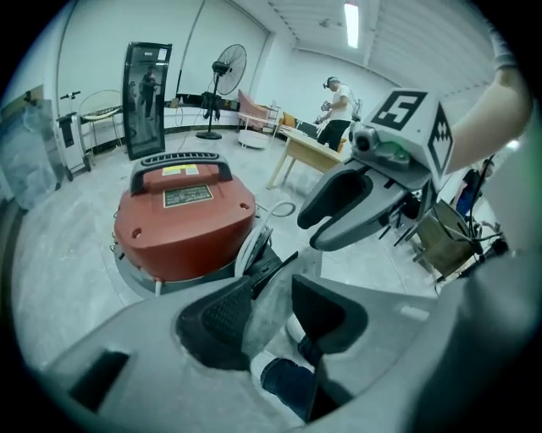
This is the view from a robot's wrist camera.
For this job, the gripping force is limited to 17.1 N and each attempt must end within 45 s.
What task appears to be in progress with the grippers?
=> Handling a translucent, flexible item
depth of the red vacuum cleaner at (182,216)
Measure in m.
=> 0.12 m
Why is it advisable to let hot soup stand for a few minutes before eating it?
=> Letting it stand allows it to cool, which reduces the risk of burning the mouth.
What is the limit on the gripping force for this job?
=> 17.1 N
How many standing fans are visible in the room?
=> There is one standing fan visible.
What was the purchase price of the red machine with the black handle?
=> The purchase price cannot be determined from the photo.
